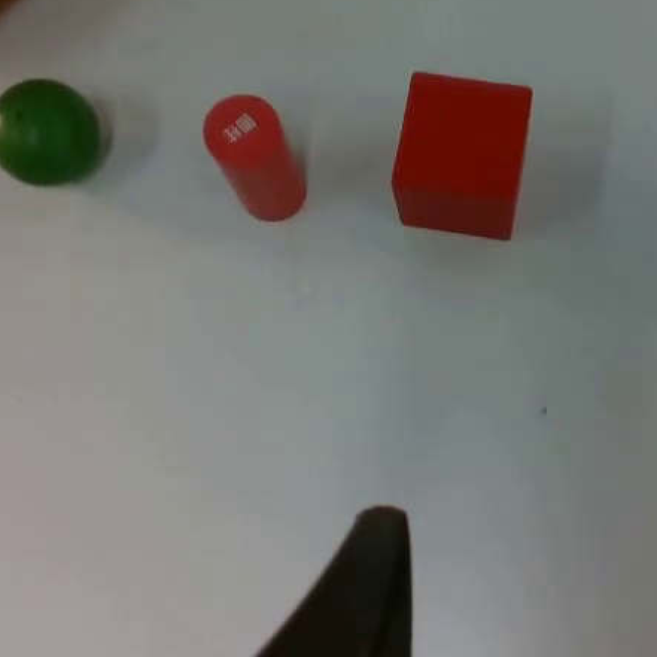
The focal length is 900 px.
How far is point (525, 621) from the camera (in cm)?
34.6
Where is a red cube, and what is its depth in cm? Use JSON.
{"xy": [456, 176], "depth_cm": 34.0}
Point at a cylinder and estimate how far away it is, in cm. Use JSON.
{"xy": [245, 136], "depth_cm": 33.7}
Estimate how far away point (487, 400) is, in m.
0.369
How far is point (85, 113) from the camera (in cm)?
38.1
